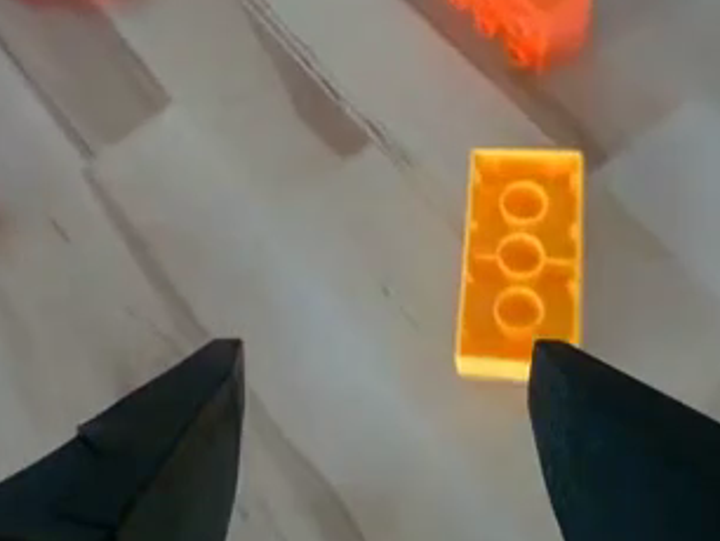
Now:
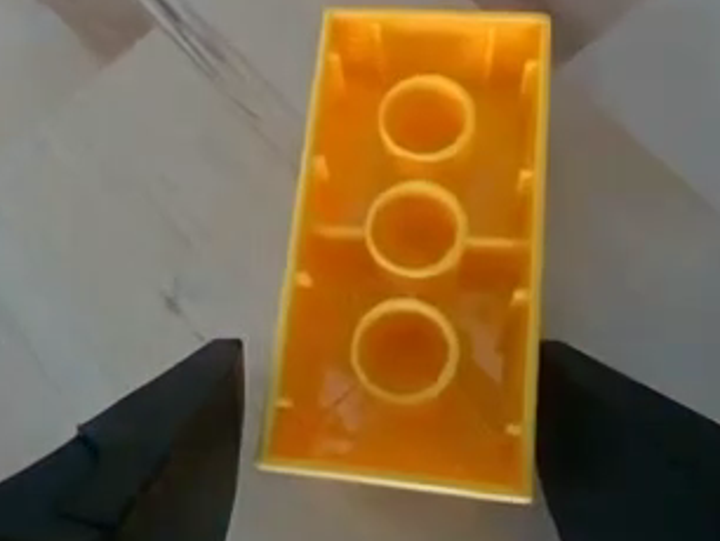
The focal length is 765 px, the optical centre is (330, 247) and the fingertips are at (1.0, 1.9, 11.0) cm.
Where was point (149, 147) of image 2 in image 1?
[370, 209]
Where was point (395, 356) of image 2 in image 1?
[514, 312]
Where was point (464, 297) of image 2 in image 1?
[545, 285]
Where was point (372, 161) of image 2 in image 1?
[498, 222]
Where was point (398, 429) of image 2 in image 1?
[516, 348]
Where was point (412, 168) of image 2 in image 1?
[518, 226]
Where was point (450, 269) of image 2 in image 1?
[538, 273]
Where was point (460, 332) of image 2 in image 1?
[543, 301]
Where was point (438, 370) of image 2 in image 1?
[535, 317]
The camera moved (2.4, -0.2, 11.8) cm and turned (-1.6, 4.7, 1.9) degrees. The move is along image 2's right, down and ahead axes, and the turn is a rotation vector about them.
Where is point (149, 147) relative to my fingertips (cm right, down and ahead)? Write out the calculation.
Match in image 1: (370, 209)
Lens distortion: small
Corrected for the turn = (370, 209) rotated by (1.6, -4.7, -1.9) degrees = (306, 187)
Parallax in x = 306 - 149 = 157 px
Pixels from centre = 306 - 330 = -24 px
Depth = (focal length · move right - pixels from centre · move ahead) / parallax = (765 · 2.4 - (-24) · 11.8) / 157 = (1836 - (-283.2)) / 157 = 2119.2 / 157 = 13.5 cm
Right of the camera = (x - centre x) · depth / focal length = (149 - 330) · 13.5 / 765 = -3.2 cm
Down from the camera = (y - centre y) · depth / focal length = (147 - 247) · 13.5 / 765 = -1.8 cm
Offset = (right, down, depth) - fingertips = (-3.2, -1.8, 13.5) - (1.0, 1.9, 11.0) = (-4.2, -3.7, 2.5) cm
Between the fingers? no
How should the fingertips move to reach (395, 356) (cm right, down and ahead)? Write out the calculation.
Match in image 1: (514, 312)
Lens distortion: small
Corrected for the turn = (514, 312) rotated by (1.6, -4.7, -1.9) degrees = (450, 285)
Parallax in y = 285 - 356 = -71 px
Pixels from centre = 285 - 247 = 38 px
Depth = (focal length · move down - pixels from centre · move ahead) / parallax = (765 · (-0.2) - 38 · 11.8) / (-71) = (-153 - 448.4) / (-71) = -601.4 / (-71) = 8.5 cm
Right of the camera = (x - centre x) · depth / focal length = (395 - 330) · 8.5 / 765 = 0.7 cm
Down from the camera = (y - centre y) · depth / focal length = (356 - 247) · 8.5 / 765 = 1.2 cm
Offset = (right, down, depth) - fingertips = (0.7, 1.2, 8.5) - (1.0, 1.9, 11.0) = (-0.3, -0.7, -2.5) cm
Between the fingers? maybe
